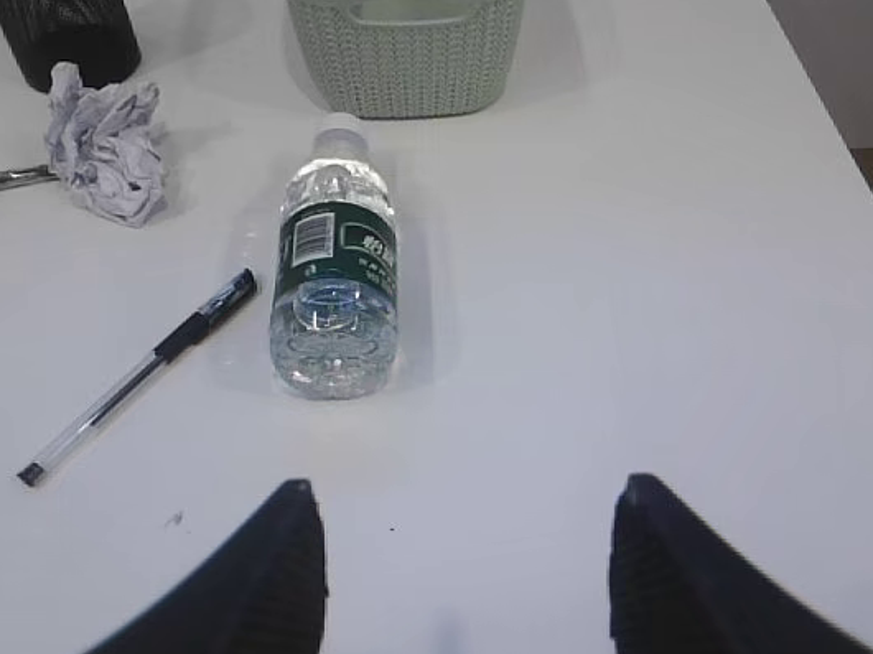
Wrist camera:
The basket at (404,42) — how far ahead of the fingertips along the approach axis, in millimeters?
Approx. 415 mm.
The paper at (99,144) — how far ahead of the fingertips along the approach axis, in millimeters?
Approx. 376 mm.
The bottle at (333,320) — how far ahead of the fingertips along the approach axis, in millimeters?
Approx. 238 mm.
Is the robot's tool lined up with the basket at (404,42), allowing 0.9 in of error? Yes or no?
no
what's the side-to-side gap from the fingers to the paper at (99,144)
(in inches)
About 7.9 in left, I think.
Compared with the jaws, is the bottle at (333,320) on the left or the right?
Pretty sure it's left.
